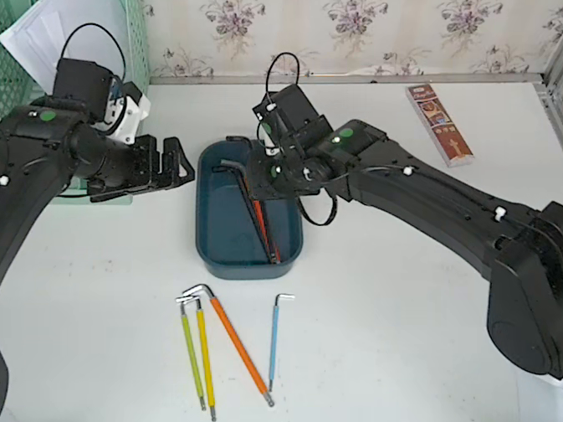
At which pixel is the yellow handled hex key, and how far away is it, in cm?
(204, 343), 88.7 cm
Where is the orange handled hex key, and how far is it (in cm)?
(218, 308), 92.1 cm
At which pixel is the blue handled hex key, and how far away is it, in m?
(275, 310), 0.922 m
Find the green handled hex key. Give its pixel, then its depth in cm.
(181, 303), 92.6 cm
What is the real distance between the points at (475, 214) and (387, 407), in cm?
42.0
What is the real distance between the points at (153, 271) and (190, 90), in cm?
42.3
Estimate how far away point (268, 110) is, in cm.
70.7
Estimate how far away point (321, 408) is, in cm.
83.8
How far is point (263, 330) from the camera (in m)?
0.903
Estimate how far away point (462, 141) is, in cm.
112.0
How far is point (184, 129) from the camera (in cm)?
128.3
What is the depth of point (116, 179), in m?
0.731
